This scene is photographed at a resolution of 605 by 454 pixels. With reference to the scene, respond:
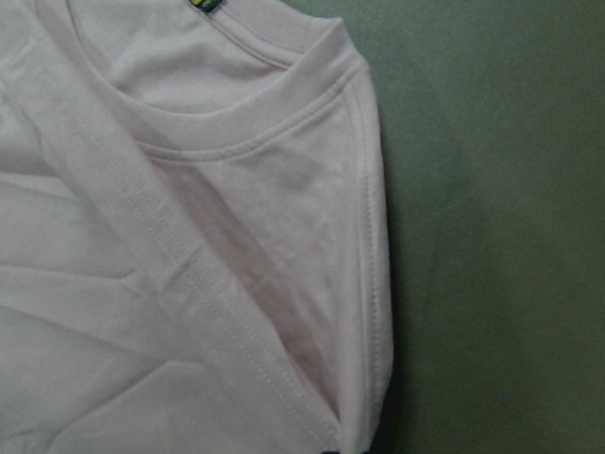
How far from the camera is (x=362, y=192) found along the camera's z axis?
183mm

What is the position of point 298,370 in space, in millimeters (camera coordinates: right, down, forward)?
(-1, 56, 182)

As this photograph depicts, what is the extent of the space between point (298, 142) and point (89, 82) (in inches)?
4.01

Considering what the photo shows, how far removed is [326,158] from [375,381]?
0.288 ft

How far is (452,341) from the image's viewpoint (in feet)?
0.572

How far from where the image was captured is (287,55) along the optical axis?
196 mm

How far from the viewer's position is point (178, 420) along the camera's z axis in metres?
0.191

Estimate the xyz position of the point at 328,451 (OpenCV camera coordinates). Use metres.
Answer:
(0.010, 0.084, 0.175)

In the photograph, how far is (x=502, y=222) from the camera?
0.573 feet

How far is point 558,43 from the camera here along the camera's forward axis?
0.177m

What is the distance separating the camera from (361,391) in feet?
0.539

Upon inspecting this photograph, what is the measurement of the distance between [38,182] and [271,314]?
12.3 cm

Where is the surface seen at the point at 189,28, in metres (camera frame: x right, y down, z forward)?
(-0.050, -0.087, 0.206)

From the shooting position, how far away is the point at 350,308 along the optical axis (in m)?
0.177

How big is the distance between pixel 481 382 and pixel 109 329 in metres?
0.152

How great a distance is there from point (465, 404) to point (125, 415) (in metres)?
0.137

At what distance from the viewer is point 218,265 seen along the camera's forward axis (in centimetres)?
19.3

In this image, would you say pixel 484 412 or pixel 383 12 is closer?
pixel 484 412

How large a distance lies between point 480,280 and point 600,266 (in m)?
0.042
